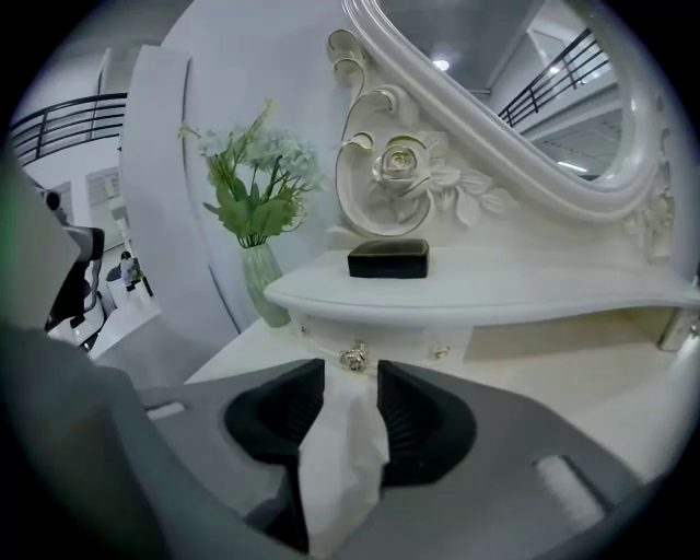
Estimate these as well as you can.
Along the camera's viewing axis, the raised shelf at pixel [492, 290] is 9.3 centimeters out.
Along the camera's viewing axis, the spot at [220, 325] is 62.9 centimeters out.
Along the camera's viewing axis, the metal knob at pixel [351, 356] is 12.7 centimeters out.
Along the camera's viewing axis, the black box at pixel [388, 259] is 12.7 centimeters out.
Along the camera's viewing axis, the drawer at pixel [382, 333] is 12.1 centimeters out.
